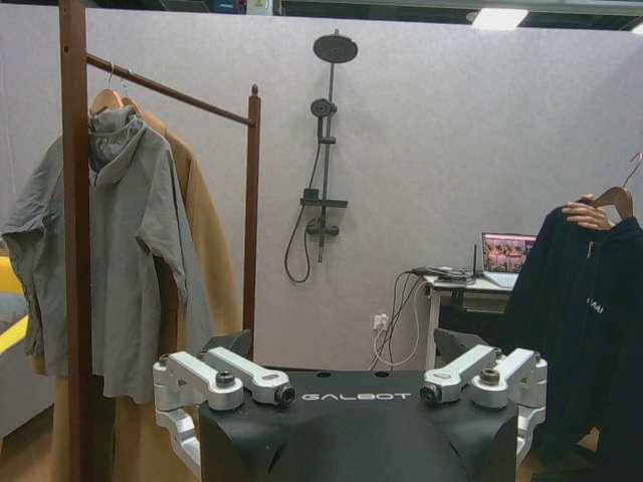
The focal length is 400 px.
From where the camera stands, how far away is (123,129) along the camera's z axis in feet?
2.981

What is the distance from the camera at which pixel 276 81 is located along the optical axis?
230.9 cm

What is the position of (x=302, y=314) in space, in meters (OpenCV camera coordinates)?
(-0.125, 0.425, 2.439)

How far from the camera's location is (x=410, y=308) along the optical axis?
2395 millimetres

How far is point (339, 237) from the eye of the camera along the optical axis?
2.384 m

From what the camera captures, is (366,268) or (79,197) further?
(366,268)

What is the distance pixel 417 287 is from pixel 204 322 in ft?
5.663

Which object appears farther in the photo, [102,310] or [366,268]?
[366,268]

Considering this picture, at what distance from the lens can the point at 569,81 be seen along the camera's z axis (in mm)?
2244

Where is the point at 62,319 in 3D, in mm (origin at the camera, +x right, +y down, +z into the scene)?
(-637, 181, 961)

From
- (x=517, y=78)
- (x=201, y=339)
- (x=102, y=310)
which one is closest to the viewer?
(x=201, y=339)

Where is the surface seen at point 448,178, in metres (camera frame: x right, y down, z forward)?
(0.737, -0.398, 2.325)

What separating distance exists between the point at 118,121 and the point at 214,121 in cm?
148.8

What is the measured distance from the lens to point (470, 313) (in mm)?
1931

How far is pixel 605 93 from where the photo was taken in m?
2.242

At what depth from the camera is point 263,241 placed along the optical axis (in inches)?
94.63

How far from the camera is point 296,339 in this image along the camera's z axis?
8.055 ft

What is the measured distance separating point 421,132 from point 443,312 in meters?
1.044

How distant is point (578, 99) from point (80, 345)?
2654 millimetres

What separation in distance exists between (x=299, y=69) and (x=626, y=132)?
1916 mm

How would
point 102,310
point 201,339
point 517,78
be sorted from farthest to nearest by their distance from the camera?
point 517,78, point 102,310, point 201,339

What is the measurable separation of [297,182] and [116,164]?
1.517m

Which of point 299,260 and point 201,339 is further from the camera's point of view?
point 299,260
